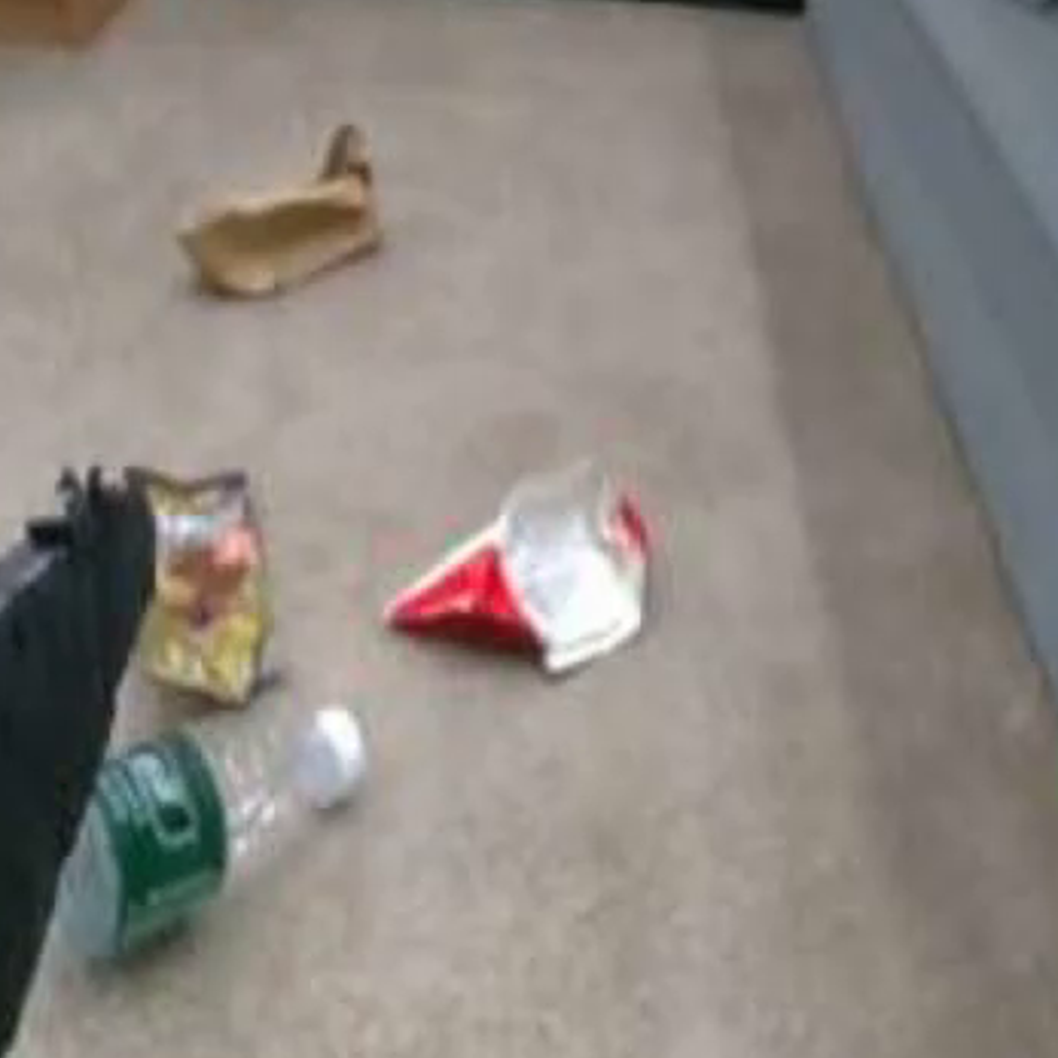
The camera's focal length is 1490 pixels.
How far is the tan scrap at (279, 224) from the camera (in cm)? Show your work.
Physical size ≈ 16.1 cm
Opposite edges: (192, 266), (374, 180)
Size in pixels = √((374 − 192)² + (266 − 180)²) = 201 px
Depth = focal length × physical size / size in pixels = 1490 × 16.1 / 201 = 119.3 cm
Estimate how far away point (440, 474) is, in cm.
98.4
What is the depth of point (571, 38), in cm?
173.7
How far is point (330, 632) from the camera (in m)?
0.84
